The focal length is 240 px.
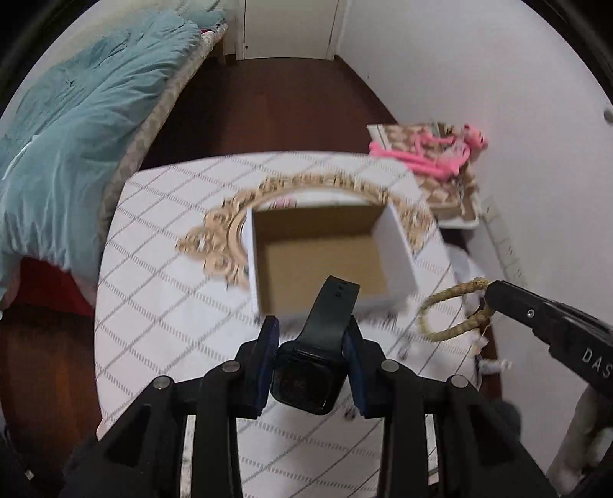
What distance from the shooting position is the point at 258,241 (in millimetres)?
310

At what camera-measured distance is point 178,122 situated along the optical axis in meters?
1.049

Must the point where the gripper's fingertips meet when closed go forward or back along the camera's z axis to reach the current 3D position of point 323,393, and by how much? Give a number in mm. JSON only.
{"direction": "back", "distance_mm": 36}

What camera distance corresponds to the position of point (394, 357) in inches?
10.80

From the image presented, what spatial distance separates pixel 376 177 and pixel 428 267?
185 millimetres

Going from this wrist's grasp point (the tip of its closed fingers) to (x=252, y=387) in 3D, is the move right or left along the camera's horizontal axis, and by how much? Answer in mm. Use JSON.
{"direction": "left", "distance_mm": 18}

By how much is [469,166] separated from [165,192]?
98.3 centimetres

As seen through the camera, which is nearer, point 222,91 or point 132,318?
point 132,318

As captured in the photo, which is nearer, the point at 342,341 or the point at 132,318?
the point at 342,341

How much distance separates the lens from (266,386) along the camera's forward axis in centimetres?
7.9

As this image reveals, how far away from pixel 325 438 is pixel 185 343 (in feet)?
0.680

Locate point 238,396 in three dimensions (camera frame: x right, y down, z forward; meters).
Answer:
(-0.023, 0.044, 0.065)

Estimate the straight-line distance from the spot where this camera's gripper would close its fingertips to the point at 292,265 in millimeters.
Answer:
180

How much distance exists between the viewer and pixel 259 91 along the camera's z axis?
1.256 metres

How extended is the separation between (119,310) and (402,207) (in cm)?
47.6

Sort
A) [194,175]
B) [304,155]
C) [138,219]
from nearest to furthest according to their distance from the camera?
[138,219], [194,175], [304,155]

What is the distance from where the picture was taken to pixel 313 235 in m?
0.326

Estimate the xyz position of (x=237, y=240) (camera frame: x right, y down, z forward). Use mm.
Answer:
(-97, -28, 313)

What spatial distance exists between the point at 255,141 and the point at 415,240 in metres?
0.974

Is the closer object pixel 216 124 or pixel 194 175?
pixel 194 175

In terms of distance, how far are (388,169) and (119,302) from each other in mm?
509

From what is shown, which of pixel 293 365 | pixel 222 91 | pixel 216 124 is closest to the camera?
pixel 293 365

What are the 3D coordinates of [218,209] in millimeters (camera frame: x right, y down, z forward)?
(-135, -77, 329)

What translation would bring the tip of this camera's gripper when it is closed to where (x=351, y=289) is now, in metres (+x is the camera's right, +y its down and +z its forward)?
(0.024, -0.019, 0.000)

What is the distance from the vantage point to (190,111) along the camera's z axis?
1.101 metres

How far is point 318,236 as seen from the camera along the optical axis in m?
0.328

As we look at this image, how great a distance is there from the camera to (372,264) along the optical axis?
0.320 meters
